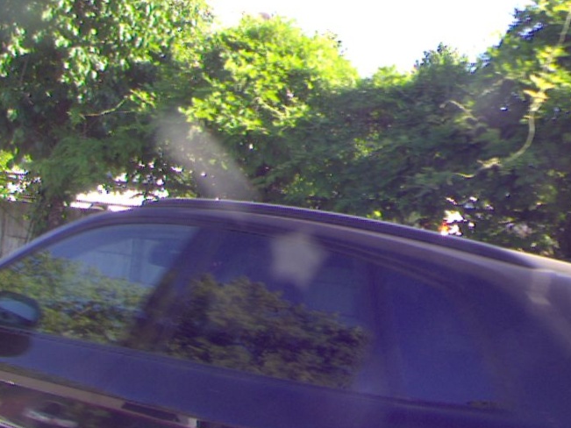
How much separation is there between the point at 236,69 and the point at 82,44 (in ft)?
6.81

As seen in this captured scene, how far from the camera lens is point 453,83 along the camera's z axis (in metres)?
9.53

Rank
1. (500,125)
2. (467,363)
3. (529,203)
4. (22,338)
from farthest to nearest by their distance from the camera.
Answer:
(500,125) > (529,203) > (22,338) > (467,363)

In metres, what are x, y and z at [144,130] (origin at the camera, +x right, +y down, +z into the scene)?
(-1.80, -1.04, 11.74)

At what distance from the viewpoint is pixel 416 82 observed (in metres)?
10.7

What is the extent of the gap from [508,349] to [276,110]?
966 centimetres

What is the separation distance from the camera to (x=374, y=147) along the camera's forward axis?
1035 cm

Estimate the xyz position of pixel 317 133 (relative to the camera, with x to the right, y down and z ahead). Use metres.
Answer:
(0.45, -0.99, 11.25)

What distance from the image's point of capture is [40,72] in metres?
13.4

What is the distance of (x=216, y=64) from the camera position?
12033 millimetres

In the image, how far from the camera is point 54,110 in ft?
42.1

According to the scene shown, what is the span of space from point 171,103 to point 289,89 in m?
1.63

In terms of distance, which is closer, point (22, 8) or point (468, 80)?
point (468, 80)

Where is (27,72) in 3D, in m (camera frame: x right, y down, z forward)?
(-3.59, -1.91, 13.04)

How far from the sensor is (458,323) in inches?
85.9

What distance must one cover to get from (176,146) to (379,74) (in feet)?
9.20

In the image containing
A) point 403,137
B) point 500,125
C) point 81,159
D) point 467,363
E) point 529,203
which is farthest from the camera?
point 81,159

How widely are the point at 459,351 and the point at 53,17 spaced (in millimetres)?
10975

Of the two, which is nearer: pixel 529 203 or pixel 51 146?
pixel 529 203

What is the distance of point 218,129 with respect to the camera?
11281 mm

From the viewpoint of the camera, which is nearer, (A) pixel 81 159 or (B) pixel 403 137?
(B) pixel 403 137

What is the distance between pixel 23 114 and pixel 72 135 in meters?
0.87

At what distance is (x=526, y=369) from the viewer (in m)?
1.96
